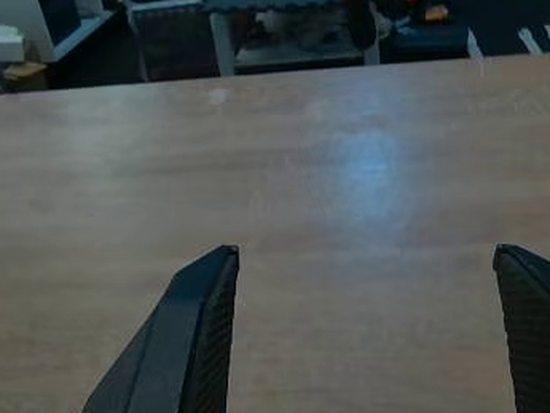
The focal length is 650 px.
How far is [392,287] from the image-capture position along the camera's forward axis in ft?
0.902

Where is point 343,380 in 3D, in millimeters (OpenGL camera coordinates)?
(25, -63, -238)

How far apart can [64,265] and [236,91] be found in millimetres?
200

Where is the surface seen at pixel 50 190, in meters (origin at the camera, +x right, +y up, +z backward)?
(-0.134, 0.010, -0.391)

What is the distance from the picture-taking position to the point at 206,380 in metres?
0.081

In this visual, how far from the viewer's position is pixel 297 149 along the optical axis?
0.389 m

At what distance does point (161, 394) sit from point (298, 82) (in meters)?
0.415

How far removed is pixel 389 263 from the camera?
28.8 centimetres

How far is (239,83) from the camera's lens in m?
0.484

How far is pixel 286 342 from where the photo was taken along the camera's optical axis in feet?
0.849

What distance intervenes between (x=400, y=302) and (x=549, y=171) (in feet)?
0.416

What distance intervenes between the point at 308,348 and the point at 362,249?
6.4 centimetres

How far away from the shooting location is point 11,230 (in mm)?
362

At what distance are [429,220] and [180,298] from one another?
9.59 inches

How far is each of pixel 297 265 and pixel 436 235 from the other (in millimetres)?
66

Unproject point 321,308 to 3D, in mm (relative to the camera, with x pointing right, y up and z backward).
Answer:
(19, -42, -271)

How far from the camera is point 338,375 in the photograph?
24.1cm

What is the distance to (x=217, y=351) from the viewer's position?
8.9 centimetres
